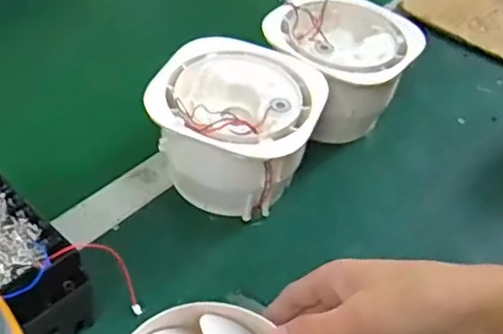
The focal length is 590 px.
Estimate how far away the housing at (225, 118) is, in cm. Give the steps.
Endpoints: (257, 44), (190, 204)
True size ≈ 15.7 cm
Apparent size = √((257 − 190)² + (204 − 44)²) = 173 px
Distance from the camera = focal length × true size / apparent size = 590 × 15.7 / 173 = 53.5 cm
